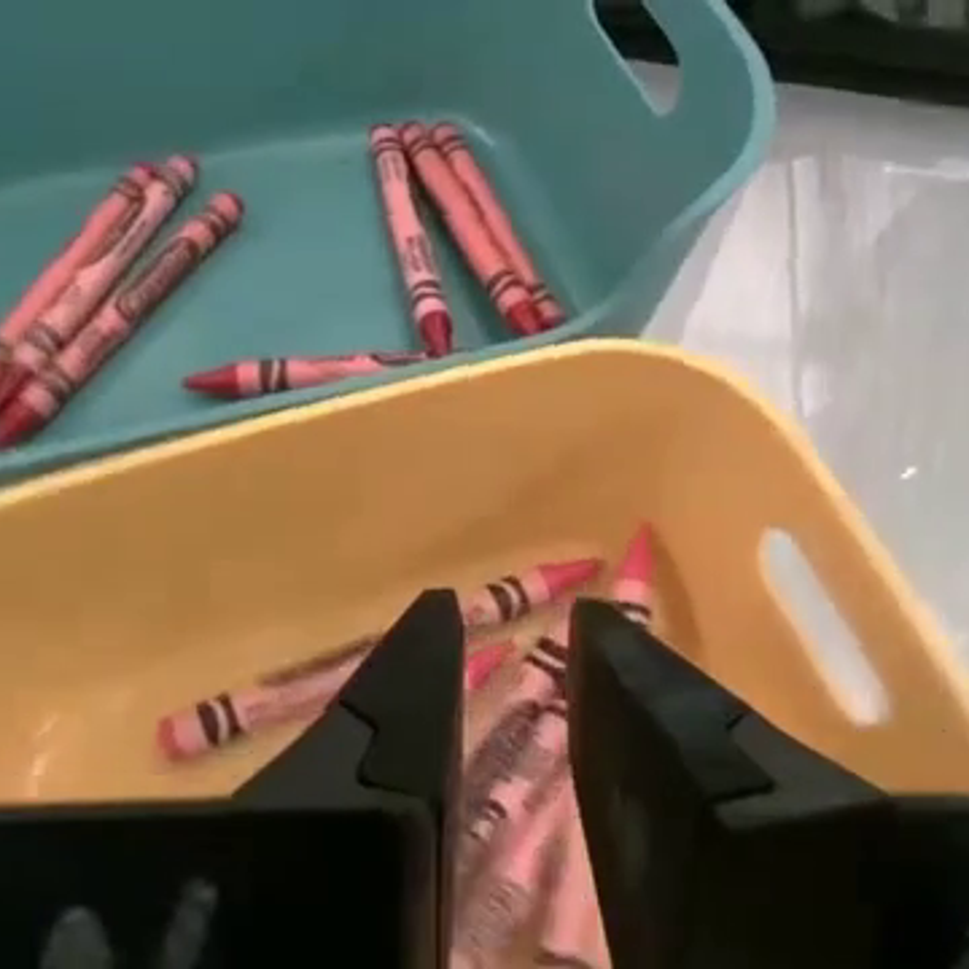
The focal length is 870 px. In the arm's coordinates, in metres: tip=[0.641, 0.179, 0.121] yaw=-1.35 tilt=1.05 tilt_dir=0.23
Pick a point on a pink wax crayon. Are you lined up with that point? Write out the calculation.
Pink wax crayon: at (106, 219)
Spot straight below the gripper: (497, 793)
Gap right in the image ≈ -0.097 m
Gap up in the image ≈ 0.141 m
Image right, in the arm's axes = (cos(yaw), sin(yaw)) = (cos(-1.35), sin(-1.35)) = (0.219, -0.976)
Image up, in the arm's axes = (-sin(yaw), cos(yaw)) = (0.976, 0.219)
Move = gap right * image right + gap up * image up = -0.097 * (0.219, -0.976) + 0.141 * (0.976, 0.219) = (0.116, 0.126) m
Target = tip + move = (0.641, 0.179) + (0.116, 0.126) = (0.757, 0.305) m
Distance to move = sqrt(0.116^2 + 0.126^2) = 0.171 m
Lined up (within 0.02 m)? 0.171 >= 0.02, so no
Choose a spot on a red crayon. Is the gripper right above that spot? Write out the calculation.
Red crayon: at (499, 281)
Spot straight below the gripper: (497, 793)
Gap right in the image ≈ 0.005 m
Gap up in the image ≈ 0.121 m
Image right, in the arm's axes = (cos(yaw), sin(yaw)) = (cos(-1.35), sin(-1.35)) = (0.219, -0.976)
Image up, in the arm's axes = (-sin(yaw), cos(yaw)) = (0.976, 0.219)
Move = gap right * image right + gap up * image up = 0.005 * (0.219, -0.976) + 0.121 * (0.976, 0.219) = (0.119, 0.022) m
Target = tip + move = (0.641, 0.179) + (0.119, 0.022) = (0.760, 0.201) m
Distance to move = sqrt(0.119^2 + 0.022^2) = 0.121 m
Lined up (within 0.02 m)? 0.121 >= 0.02, so no
